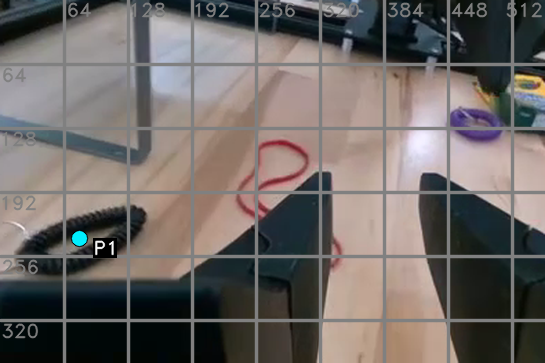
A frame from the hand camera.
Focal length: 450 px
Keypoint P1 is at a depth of 23.6cm.
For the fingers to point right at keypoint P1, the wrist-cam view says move down.
